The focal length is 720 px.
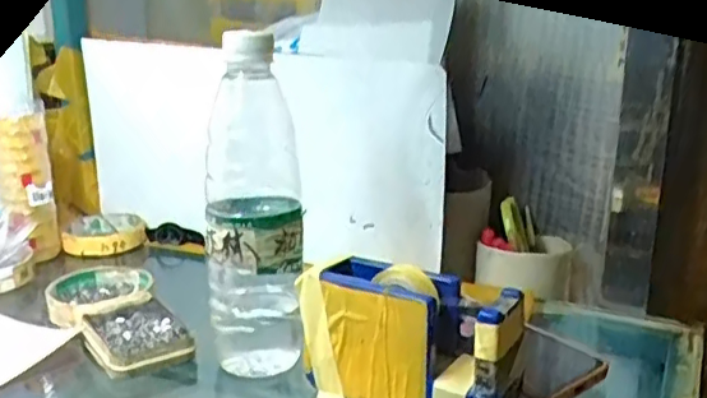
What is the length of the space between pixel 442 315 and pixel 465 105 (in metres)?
0.42

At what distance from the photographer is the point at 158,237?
803 mm

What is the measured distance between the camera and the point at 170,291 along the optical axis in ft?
2.60

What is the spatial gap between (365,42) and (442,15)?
7.9cm

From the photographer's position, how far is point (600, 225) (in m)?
0.70

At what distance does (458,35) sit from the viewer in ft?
2.59

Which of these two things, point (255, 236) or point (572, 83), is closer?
point (255, 236)

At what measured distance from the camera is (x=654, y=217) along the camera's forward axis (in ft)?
2.47

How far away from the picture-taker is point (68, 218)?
852 millimetres

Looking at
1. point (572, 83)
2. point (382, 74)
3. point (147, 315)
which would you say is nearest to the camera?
point (147, 315)

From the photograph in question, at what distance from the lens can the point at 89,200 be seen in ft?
2.79

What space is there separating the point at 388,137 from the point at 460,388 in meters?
0.28

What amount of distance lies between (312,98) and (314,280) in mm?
251

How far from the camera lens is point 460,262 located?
692 mm

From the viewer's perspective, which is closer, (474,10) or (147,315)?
(147,315)

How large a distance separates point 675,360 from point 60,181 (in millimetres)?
676

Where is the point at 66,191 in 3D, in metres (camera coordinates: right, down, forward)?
(-0.337, -0.008, 0.850)

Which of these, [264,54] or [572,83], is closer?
[264,54]

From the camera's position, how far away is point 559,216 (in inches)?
30.37

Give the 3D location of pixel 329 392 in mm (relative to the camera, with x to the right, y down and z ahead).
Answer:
(-15, 124, 464)

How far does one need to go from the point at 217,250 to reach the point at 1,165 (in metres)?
0.35

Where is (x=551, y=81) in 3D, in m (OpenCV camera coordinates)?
(0.202, -0.120, 0.738)

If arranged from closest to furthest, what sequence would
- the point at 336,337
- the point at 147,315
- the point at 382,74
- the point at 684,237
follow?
1. the point at 336,337
2. the point at 147,315
3. the point at 382,74
4. the point at 684,237
